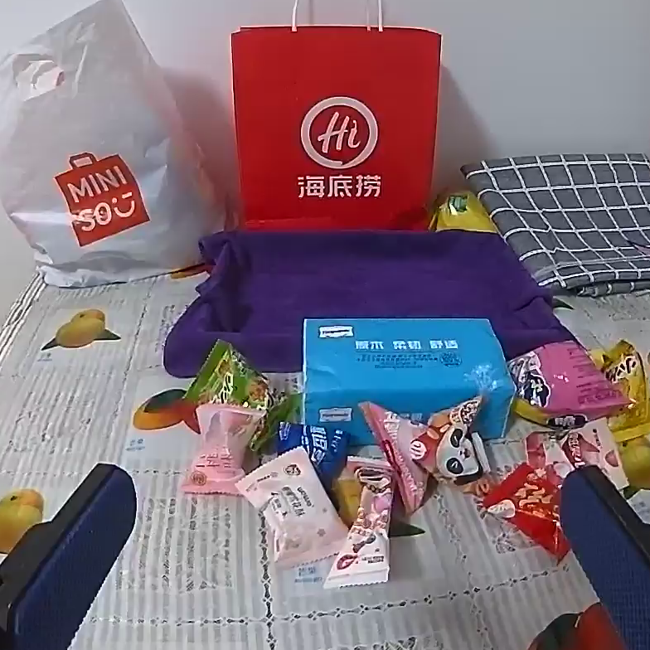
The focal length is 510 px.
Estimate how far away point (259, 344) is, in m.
0.43
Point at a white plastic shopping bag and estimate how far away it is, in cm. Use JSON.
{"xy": [84, 155], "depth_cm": 45.6}
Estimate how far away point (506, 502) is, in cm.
30.8
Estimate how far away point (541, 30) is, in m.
0.59
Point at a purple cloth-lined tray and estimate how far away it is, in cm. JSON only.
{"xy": [358, 279], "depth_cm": 56.6}
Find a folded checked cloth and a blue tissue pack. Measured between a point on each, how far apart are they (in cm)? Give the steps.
Folded checked cloth: at (590, 221), depth ~ 63.0 cm
Blue tissue pack: at (404, 375), depth ~ 35.6 cm
Gap in the image plane ~ 34.0 cm
Depth gap = 63.0 - 35.6 = 27.4 cm
Straight-line distance = sqrt(gap in the image plane**2 + depth gap**2) = sqrt(34.0**2 + 27.4**2) = 43.7 cm
